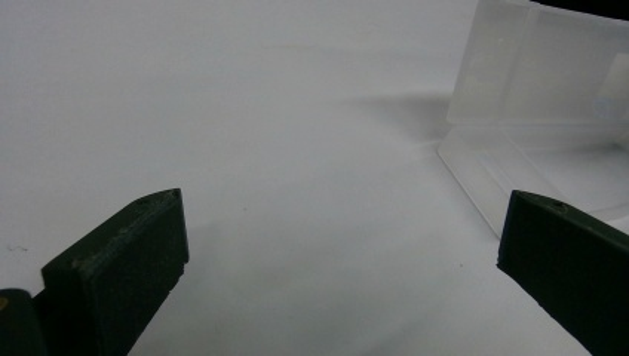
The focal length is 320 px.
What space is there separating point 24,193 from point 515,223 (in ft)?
0.586

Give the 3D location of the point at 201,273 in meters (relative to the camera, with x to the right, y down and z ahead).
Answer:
(-0.045, 0.038, 0.127)

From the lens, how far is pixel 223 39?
24.5 cm

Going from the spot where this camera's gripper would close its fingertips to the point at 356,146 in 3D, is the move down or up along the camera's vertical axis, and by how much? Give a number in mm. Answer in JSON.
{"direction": "up", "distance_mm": 27}

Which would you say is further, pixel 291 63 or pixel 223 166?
pixel 291 63

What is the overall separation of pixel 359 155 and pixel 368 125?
0.104 ft

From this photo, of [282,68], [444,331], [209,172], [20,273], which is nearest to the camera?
[20,273]

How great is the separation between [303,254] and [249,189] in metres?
0.042

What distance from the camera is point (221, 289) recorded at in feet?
0.408

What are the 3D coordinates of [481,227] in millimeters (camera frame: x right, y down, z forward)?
(93, 28, 179)

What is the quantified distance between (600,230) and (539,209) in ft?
0.041

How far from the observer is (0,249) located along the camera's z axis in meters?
0.116

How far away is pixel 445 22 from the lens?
392mm

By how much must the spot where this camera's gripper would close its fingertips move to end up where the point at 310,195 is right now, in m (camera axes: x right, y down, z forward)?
(-0.012, 0.001, 0.052)

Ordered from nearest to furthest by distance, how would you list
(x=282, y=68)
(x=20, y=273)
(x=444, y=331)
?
(x=20, y=273)
(x=444, y=331)
(x=282, y=68)

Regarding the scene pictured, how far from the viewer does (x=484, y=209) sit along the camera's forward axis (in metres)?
0.188

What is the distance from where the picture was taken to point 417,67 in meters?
0.291

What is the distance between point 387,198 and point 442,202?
0.113 ft

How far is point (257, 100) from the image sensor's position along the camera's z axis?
206 mm

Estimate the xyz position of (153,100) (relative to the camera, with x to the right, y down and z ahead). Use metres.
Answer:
(-0.093, -0.045, 0.184)

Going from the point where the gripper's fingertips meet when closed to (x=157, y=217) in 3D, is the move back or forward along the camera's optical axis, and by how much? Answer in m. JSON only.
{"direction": "back", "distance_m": 0.040}

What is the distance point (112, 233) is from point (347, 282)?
9.9 cm

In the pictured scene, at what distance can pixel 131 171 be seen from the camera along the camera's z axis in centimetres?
15.0

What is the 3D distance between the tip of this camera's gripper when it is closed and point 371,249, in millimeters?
50

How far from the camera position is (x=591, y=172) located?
0.244 m

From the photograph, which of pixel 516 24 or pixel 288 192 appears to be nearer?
pixel 288 192

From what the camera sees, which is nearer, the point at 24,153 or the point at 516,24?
the point at 24,153
